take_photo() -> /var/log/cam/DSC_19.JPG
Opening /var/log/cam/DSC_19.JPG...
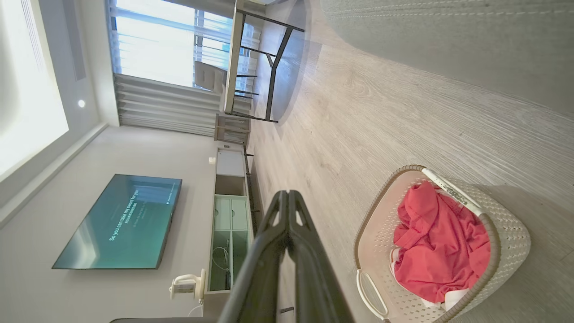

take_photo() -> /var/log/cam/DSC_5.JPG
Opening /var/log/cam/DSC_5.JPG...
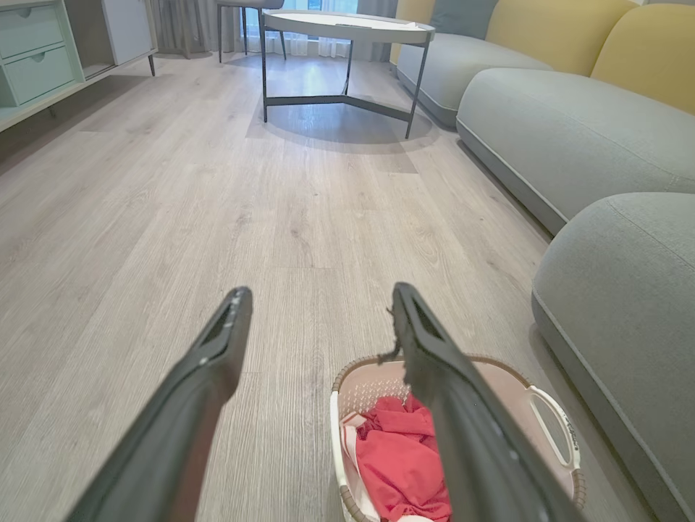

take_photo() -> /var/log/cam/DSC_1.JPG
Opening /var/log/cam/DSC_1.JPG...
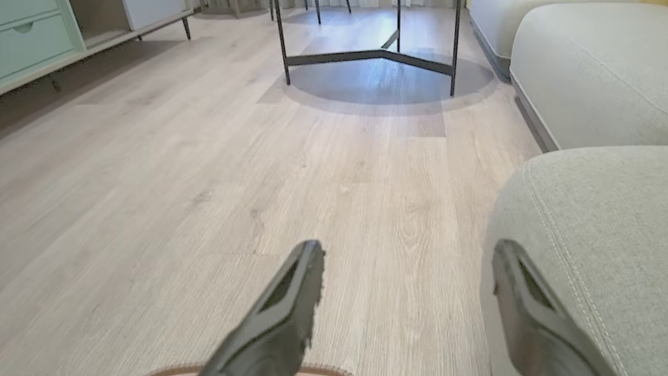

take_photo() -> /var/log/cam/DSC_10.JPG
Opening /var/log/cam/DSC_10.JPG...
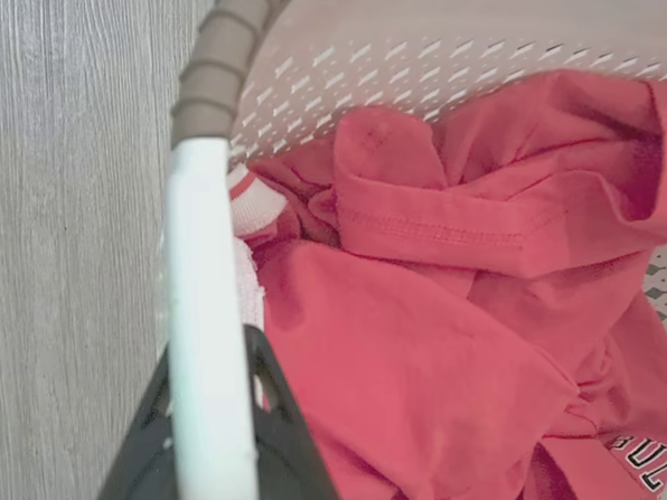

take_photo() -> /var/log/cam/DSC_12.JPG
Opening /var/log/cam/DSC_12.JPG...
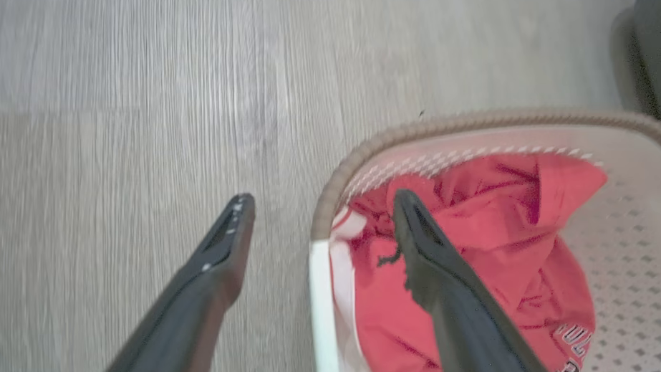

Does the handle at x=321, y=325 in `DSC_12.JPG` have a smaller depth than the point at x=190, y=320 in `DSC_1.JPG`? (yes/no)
yes
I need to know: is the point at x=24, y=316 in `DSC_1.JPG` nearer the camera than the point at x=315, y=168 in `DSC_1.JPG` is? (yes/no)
yes
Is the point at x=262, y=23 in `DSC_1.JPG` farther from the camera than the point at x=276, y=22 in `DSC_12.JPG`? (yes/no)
yes
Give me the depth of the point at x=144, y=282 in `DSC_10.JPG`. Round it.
approx. 0.4 meters
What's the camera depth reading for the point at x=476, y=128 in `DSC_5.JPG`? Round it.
approx. 1.5 meters
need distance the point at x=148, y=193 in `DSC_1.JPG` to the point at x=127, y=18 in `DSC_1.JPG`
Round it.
approx. 1.3 meters
